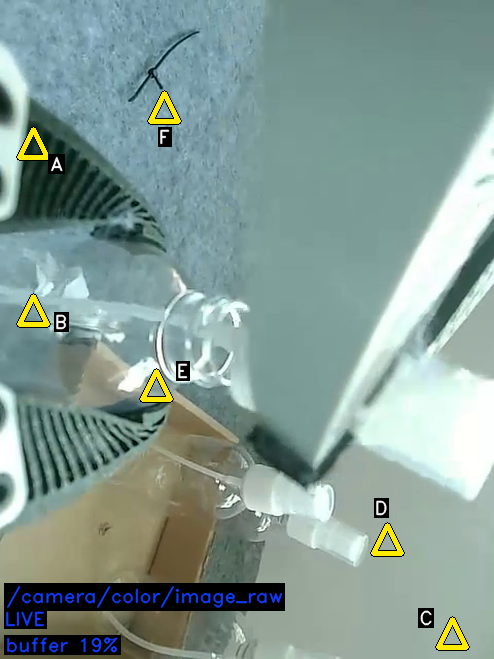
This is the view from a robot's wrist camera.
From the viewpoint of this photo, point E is 11 cm away.
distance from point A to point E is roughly 5 cm
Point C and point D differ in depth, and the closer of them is point C.
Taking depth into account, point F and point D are 39 cm apart.
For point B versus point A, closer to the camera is point A.
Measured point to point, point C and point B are 39 cm apart.
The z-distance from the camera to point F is 32 cm.
